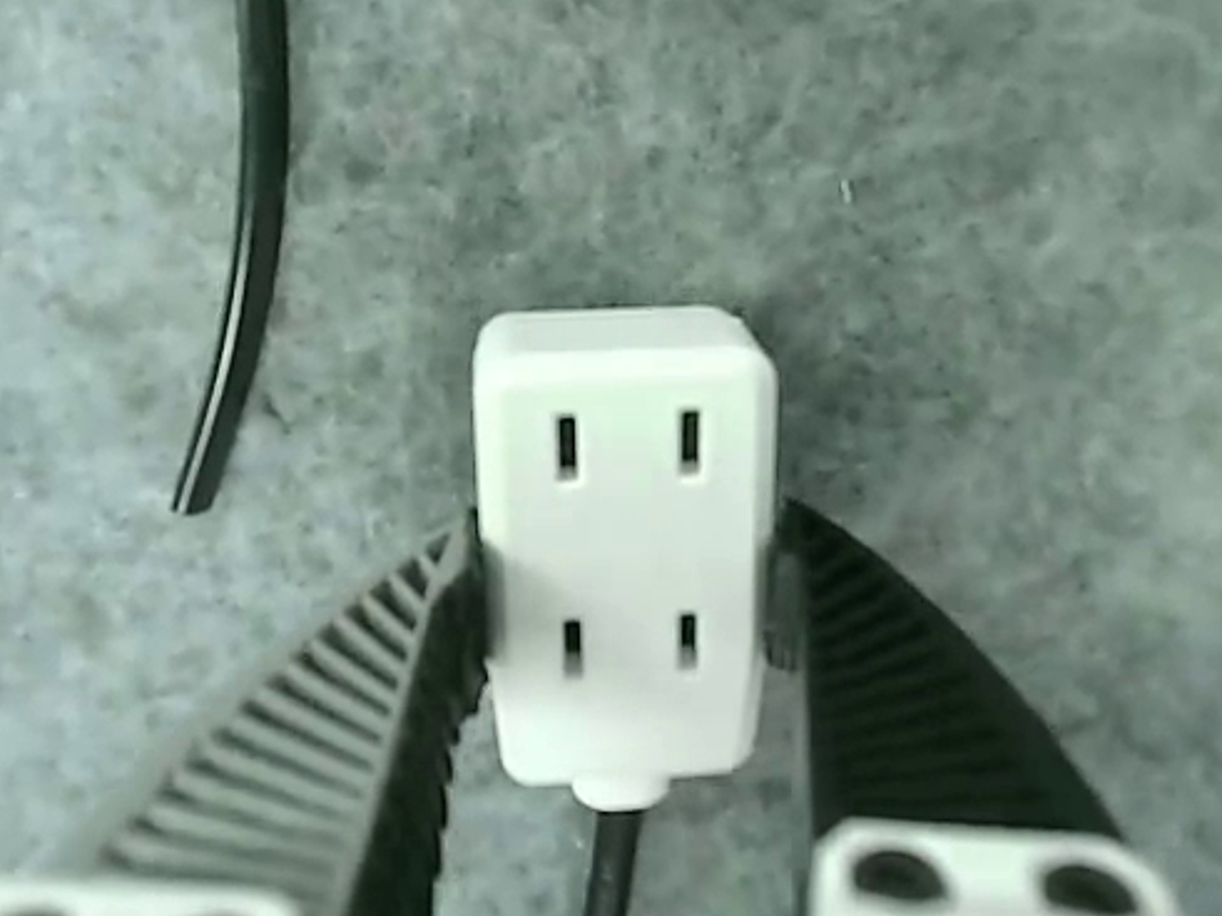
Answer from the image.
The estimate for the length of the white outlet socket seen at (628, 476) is 2.0 in.
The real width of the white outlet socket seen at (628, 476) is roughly 1.0 in.
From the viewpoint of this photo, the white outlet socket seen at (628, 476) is 4.1 in away.
